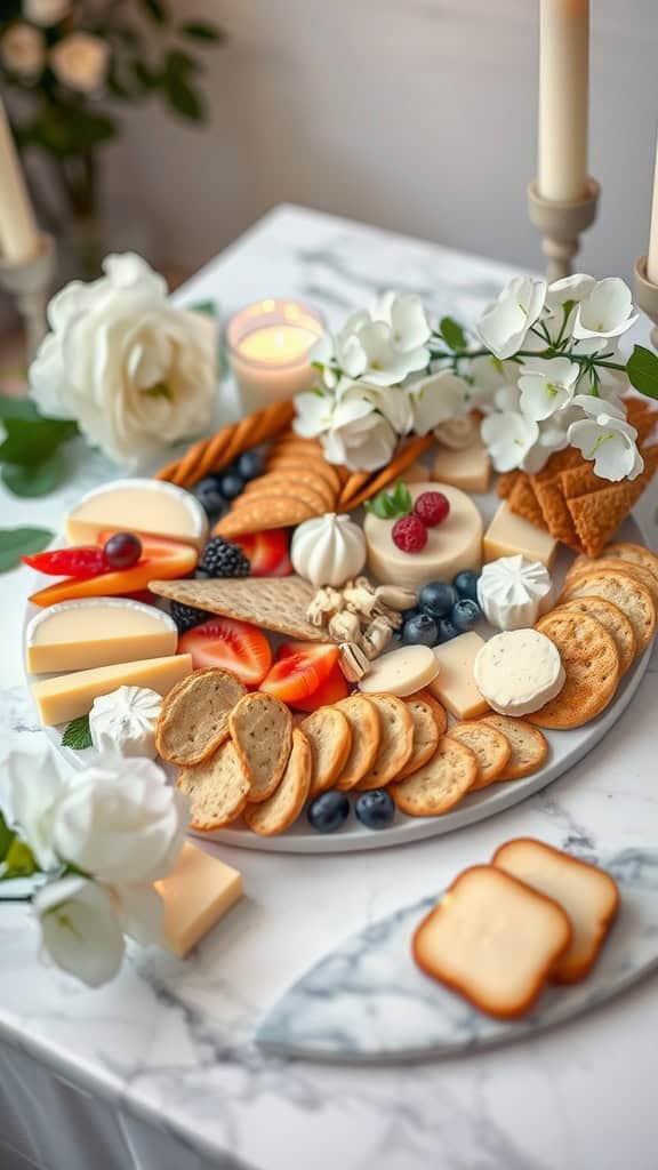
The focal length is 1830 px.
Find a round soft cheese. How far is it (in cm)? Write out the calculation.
Position in the image: (438, 547)
Opposite edges: (368, 567), (481, 522)
Size in pixels = sqrt((481 - 368)^2 + (567 - 522)^2) = 122 px
True size ≈ 7.2 cm
Depth = focal length * true size / size in pixels = 1830 * 7.2 / 122 = 108.0 cm
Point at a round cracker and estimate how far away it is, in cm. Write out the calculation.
Position in the image: (578, 670)
Opposite edges: (575, 727), (582, 614)
Size in pixels = sqrt((582 - 575)^2 + (727 - 614)^2) = 113 px
True size ≈ 6.2 cm
Depth = focal length * true size / size in pixels = 1830 * 6.2 / 113 = 100.4 cm
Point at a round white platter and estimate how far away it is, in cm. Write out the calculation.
Position in the image: (475, 801)
Opposite edges: (203, 839), (644, 671)
Size in pixels = sqrt((644 - 203)^2 + (839 - 671)^2) = 472 px
True size ≈ 24.8 cm
Depth = focal length * true size / size in pixels = 1830 * 24.8 / 472 = 96.2 cm
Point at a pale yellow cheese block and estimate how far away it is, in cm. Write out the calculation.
Position in the image: (103, 682)
Opposite edges: (37, 703), (191, 663)
Size in pixels = sqrt((191 - 37)^2 + (703 - 663)^2) = 159 px
True size ≈ 8.9 cm
Depth = focal length * true size / size in pixels = 1830 * 8.9 / 159 = 102.4 cm
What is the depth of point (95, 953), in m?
0.889
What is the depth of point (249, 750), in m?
0.976
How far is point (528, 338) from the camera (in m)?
1.055
